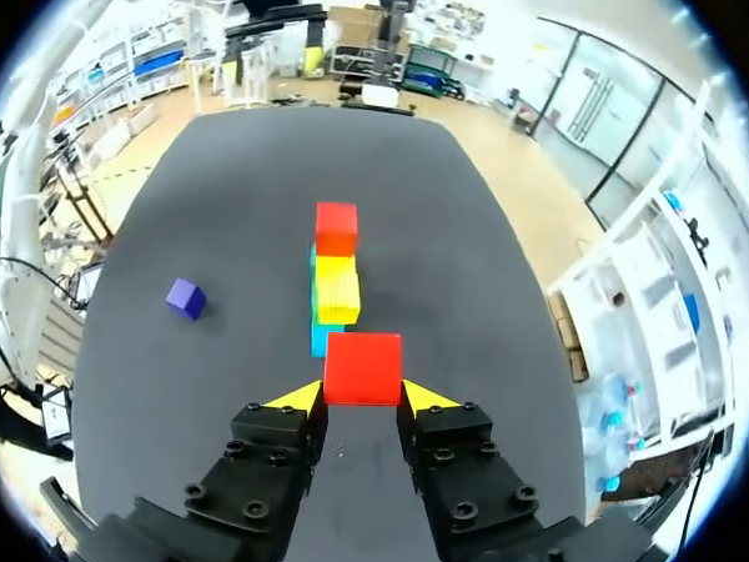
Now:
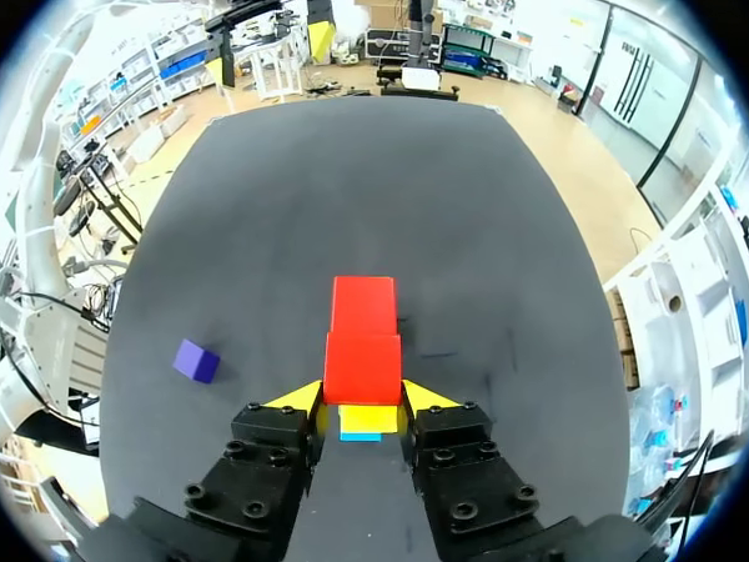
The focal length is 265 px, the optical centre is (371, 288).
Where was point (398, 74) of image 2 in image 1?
[359, 90]
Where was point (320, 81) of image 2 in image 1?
[284, 93]
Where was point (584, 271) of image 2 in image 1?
[510, 248]
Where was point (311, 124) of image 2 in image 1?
[283, 127]
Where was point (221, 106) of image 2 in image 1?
[189, 109]
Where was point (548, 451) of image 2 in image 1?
[489, 385]
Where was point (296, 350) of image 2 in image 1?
[268, 293]
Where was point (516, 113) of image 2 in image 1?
[470, 131]
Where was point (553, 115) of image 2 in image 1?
[507, 135]
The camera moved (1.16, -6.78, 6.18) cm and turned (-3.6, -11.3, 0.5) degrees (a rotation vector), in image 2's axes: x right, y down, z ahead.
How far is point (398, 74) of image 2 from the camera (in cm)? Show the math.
Same point in image 1: (359, 90)
Lens distortion: too large to triangulate
Depth ~ 203.2 cm
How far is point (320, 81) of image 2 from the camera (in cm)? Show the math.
Same point in image 1: (284, 93)
Lens distortion: too large to triangulate
Depth ~ 229.0 cm
